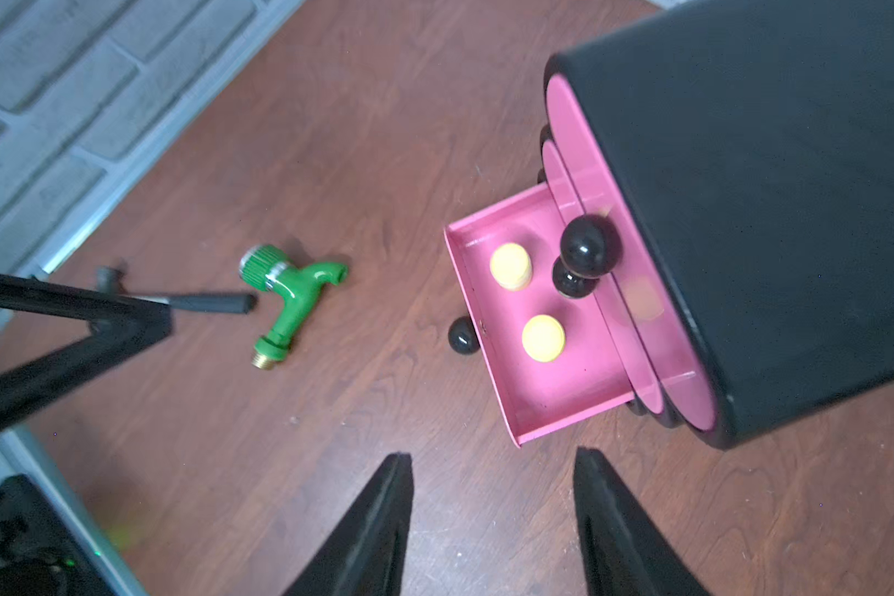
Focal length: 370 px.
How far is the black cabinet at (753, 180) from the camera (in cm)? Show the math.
Physical size ≈ 17.2 cm
Edges: (685, 3), (839, 400)
Apparent size = sqrt((839 - 685)^2 + (400 - 3)^2) = 426 px
Depth = focal length * physical size / apparent size = 370 * 17.2 / 426 = 14.9 cm
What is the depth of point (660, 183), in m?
0.156
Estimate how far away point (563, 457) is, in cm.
30.1
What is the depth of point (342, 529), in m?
0.064
